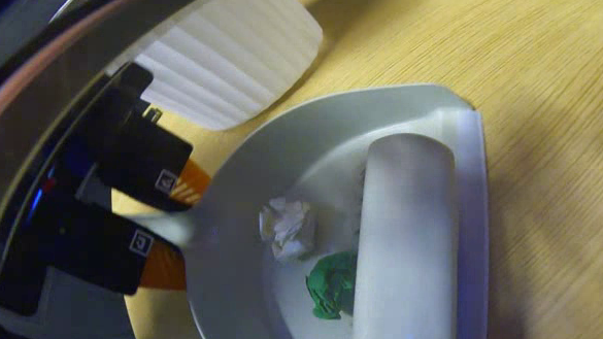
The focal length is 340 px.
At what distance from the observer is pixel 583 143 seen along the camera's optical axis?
168 mm

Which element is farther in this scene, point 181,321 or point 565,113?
point 181,321

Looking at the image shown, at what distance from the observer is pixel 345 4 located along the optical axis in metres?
0.46

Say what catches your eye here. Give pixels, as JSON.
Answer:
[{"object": "broom", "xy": [403, 284]}, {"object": "dustpan", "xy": [230, 284]}, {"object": "white ball", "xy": [288, 226]}, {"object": "green wad", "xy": [331, 284]}]

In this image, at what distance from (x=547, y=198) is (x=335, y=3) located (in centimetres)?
46.9

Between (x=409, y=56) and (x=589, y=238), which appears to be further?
(x=409, y=56)

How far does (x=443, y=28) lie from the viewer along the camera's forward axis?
1.014ft

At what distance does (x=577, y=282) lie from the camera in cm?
12.9

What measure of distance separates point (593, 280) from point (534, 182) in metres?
0.08

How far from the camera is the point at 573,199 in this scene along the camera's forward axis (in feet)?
0.51

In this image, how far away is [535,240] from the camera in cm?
15.8

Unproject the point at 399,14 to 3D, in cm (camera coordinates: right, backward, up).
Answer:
(10.3, -36.7, 22.9)

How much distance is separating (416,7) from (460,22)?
0.08 m

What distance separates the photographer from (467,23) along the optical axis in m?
0.29

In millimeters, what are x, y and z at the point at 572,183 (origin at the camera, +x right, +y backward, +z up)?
(169, -160, 1)

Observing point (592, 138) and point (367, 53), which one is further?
point (367, 53)

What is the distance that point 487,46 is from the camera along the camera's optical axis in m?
0.26

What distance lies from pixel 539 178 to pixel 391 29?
0.27 metres
